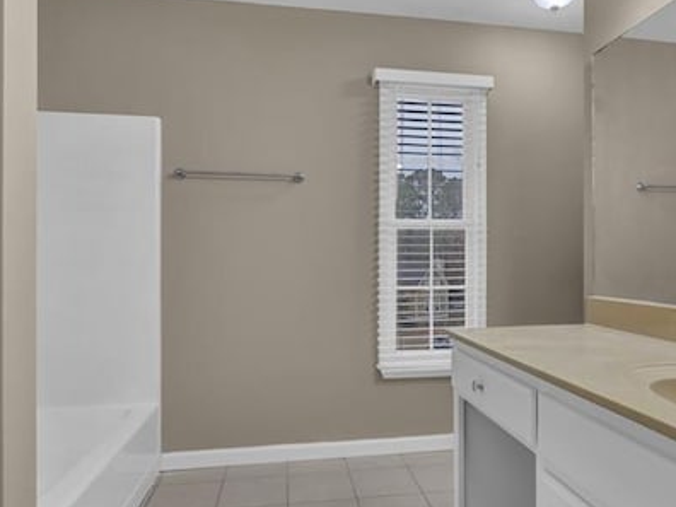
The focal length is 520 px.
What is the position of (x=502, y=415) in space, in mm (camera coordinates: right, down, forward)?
(439, 431, 1339)

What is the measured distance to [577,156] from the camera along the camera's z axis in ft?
9.88

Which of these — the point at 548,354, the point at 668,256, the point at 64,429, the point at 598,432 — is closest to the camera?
the point at 598,432

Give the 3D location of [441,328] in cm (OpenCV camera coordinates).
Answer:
(60, 43, 294)

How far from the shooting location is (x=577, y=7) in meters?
2.74

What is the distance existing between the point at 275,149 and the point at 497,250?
1377 mm

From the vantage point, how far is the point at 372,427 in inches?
116

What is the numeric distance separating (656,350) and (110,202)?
8.22 feet

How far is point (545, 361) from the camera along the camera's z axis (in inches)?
46.7

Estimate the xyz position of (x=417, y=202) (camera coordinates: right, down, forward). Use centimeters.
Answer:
(46, -29, 294)

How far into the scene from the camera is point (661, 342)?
1.47 m

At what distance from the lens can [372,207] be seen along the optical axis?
9.64ft

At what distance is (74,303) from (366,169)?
1625mm

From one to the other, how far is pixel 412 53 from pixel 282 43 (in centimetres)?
72

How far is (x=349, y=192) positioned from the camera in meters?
2.93

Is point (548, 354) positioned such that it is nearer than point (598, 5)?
Yes

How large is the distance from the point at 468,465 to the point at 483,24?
2462 millimetres

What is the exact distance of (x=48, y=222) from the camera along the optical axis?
9.09 feet

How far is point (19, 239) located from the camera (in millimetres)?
1173

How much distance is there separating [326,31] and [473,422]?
2.24 meters

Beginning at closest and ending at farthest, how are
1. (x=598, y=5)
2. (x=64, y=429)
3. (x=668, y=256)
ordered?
1. (x=668, y=256)
2. (x=598, y=5)
3. (x=64, y=429)

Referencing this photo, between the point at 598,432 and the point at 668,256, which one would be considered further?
the point at 668,256

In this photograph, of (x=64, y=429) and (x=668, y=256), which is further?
(x=64, y=429)
